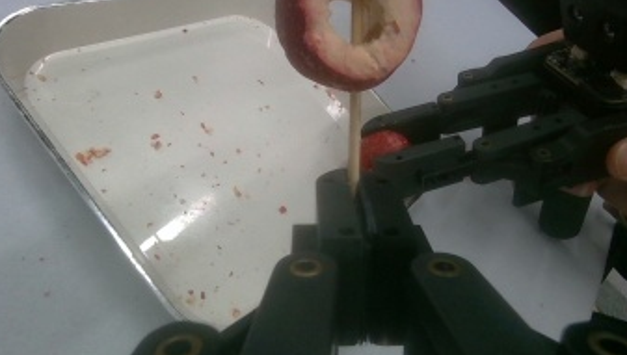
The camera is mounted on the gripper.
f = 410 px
the white tray at (198, 123) distance from viewpoint (mm) = 176
the spot at pixel (296, 13) distance from viewpoint (mm) = 76
the spot at pixel (454, 268) distance from viewpoint (mm) = 70
the spot at pixel (319, 162) distance from viewpoint (mm) = 197
